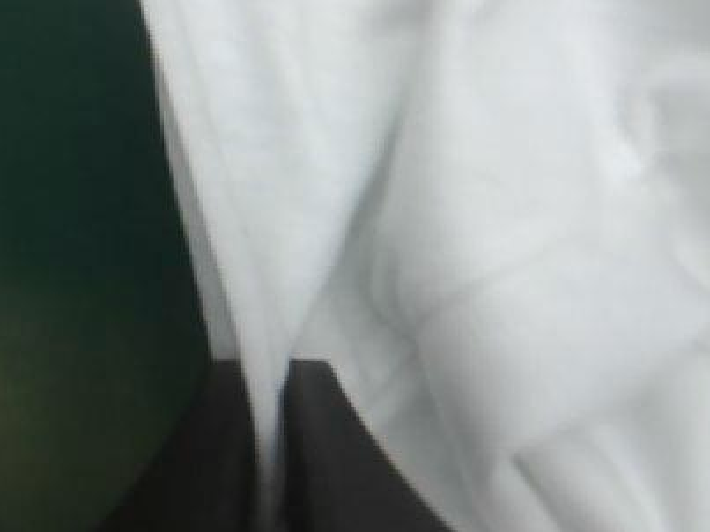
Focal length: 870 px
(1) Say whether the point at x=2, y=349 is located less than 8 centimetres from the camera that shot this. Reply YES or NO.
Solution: NO
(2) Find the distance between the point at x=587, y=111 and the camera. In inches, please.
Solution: 5.5 inches
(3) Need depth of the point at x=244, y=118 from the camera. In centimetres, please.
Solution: 13.4 centimetres
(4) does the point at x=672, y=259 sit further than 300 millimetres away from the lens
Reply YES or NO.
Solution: NO
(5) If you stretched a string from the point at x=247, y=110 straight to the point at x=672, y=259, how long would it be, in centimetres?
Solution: 7.0 centimetres
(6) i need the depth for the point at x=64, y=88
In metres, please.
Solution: 0.136 metres
